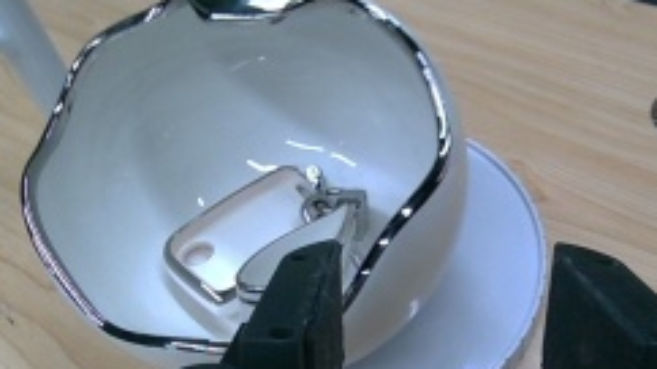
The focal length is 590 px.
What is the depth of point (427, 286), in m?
0.184
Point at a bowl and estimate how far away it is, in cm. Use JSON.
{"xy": [253, 134], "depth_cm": 24.0}
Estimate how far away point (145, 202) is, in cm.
22.7
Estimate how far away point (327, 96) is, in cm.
22.2
